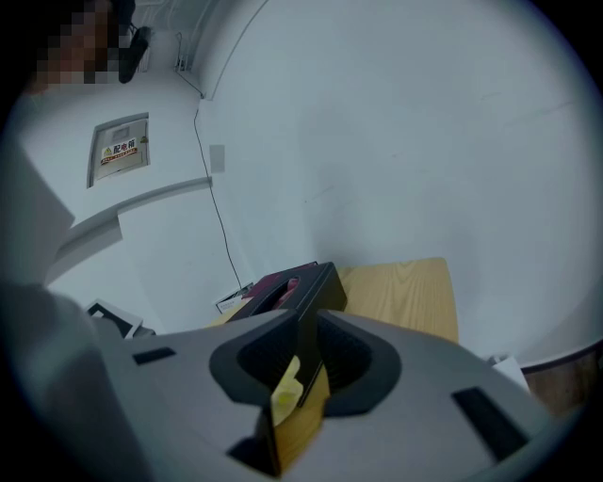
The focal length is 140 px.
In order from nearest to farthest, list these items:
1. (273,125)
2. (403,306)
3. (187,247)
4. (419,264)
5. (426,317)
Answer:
(426,317), (403,306), (419,264), (273,125), (187,247)

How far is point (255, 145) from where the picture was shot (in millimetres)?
599

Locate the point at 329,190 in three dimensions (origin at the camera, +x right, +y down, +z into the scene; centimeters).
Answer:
(8.1, -16.2, 44.9)

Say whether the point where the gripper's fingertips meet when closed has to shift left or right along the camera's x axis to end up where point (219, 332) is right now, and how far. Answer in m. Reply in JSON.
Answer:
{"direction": "left", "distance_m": 0.039}

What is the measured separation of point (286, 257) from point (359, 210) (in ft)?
1.415

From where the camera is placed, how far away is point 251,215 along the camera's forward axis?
2.638ft

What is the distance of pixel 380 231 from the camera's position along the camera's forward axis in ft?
1.251

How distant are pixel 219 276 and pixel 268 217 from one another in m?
0.536

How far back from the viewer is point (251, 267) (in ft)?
3.233

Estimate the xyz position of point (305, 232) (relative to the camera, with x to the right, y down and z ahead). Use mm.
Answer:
(4, -32, 576)

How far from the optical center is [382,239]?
38.4 cm

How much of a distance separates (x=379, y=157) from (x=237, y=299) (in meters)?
1.045

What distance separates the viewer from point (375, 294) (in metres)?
0.259

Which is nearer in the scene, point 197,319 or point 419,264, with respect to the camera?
point 419,264

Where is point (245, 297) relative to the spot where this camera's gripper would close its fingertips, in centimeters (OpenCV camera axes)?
(-17.9, 12.7, 30.6)

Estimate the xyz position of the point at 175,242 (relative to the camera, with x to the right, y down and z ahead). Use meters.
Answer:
(-0.779, 0.015, 0.688)

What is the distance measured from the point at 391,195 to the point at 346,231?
0.179 meters

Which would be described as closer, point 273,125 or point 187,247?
point 273,125

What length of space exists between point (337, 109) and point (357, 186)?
241 millimetres

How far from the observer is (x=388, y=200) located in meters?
0.338

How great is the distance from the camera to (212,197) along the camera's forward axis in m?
0.861

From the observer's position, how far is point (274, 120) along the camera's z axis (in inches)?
18.84

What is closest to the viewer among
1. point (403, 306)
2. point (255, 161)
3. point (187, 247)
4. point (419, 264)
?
point (403, 306)

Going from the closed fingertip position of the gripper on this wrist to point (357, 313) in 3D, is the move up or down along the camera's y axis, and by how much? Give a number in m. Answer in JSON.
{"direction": "down", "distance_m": 0.080}

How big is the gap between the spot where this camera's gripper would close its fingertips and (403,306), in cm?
20.0

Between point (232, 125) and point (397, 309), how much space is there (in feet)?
3.658

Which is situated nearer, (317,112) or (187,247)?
(317,112)
